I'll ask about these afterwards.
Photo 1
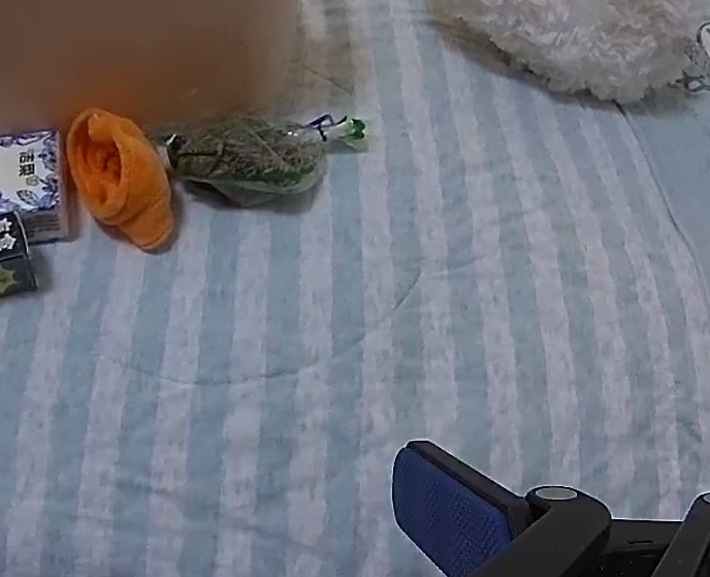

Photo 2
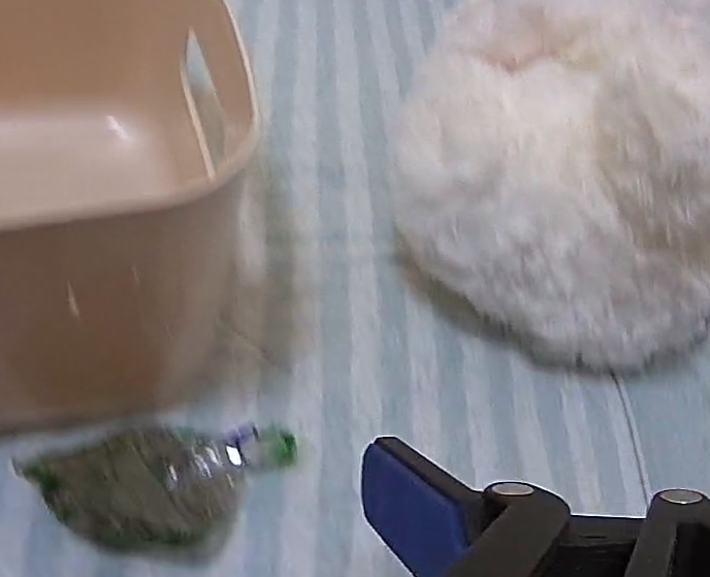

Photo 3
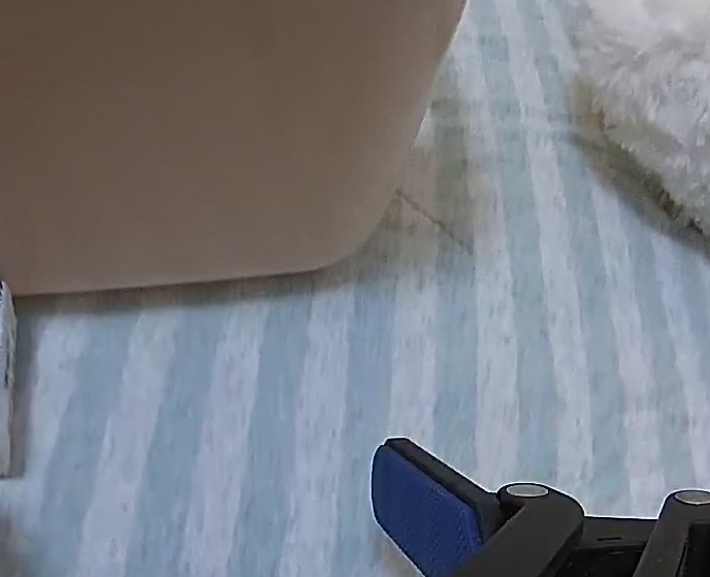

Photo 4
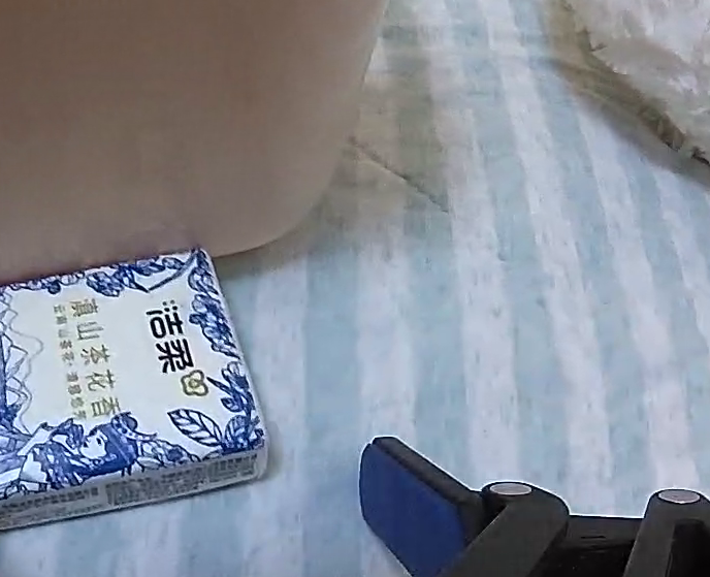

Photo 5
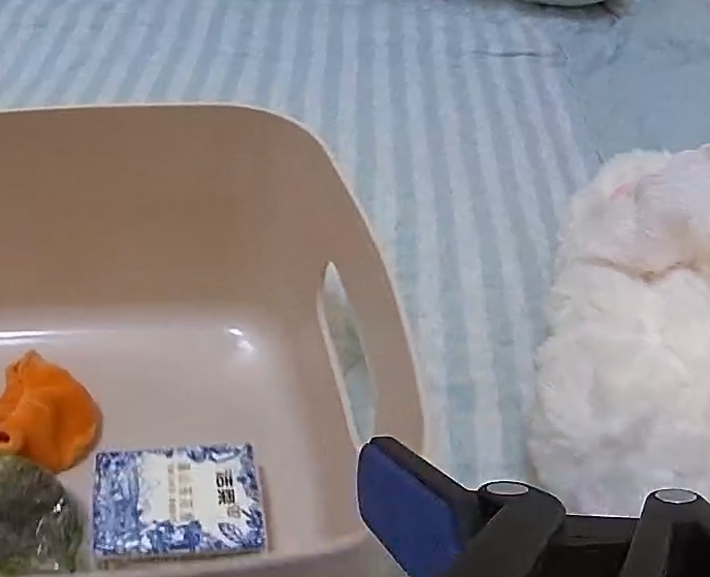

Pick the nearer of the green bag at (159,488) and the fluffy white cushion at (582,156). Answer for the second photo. The green bag
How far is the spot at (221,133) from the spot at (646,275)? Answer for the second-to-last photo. 0.131 meters
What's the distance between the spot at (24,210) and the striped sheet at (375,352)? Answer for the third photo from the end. 0.104 meters
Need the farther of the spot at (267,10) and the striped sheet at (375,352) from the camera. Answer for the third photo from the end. The striped sheet at (375,352)
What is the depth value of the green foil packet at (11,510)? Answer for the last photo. 0.251 meters
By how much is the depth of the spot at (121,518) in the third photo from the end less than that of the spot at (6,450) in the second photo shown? 0.077 meters
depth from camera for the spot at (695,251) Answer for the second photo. 0.277 meters
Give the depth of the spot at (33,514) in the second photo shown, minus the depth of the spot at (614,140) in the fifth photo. -0.323 meters
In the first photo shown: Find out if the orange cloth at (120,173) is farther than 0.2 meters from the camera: Yep
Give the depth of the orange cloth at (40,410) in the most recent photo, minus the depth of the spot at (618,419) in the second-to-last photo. 0.106 meters
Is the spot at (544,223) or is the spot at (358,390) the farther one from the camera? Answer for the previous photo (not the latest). The spot at (544,223)
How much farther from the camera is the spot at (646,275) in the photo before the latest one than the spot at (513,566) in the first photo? 0.128 meters
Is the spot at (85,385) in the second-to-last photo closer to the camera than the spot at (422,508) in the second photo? Nope
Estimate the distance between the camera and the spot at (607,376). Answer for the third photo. 0.231 meters
